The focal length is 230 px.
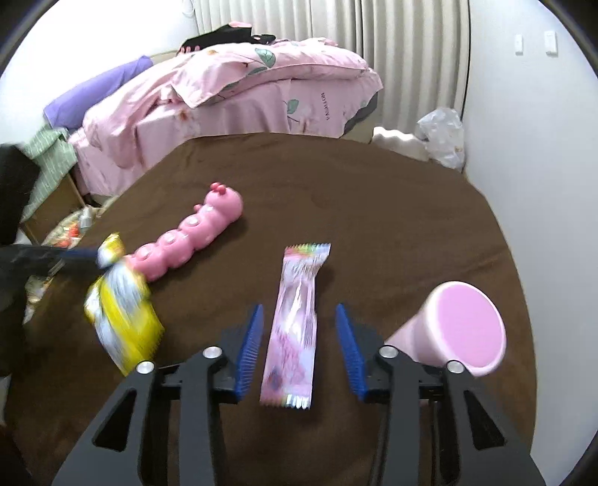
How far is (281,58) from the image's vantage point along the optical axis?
355mm

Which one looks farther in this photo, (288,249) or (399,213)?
(399,213)

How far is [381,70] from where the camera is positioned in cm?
136.5

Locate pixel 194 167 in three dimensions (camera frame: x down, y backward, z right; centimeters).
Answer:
(-11.8, -28.5, -14.7)

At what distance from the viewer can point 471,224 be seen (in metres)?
0.217

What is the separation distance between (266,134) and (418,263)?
28.9 centimetres

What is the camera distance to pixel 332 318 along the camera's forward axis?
150mm

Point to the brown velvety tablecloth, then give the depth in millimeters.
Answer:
(374,209), 225 millimeters

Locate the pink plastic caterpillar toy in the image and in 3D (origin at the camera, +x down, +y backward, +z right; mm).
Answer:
(191, 236), at (-12, -173, -88)

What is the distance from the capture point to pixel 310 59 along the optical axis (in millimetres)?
407

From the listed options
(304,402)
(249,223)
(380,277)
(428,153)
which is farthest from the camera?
(428,153)

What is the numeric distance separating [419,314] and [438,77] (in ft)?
6.790

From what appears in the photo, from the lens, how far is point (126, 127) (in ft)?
1.476

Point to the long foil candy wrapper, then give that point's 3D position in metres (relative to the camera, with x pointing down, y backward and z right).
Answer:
[295,318], at (0.038, -0.128, -0.002)

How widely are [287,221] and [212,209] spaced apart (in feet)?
0.227

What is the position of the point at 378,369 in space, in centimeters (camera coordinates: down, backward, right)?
(4.2, -7.2, 2.8)

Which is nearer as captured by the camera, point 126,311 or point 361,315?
point 126,311

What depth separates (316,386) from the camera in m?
0.121

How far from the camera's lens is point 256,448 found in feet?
0.306

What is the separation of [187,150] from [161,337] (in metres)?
0.305
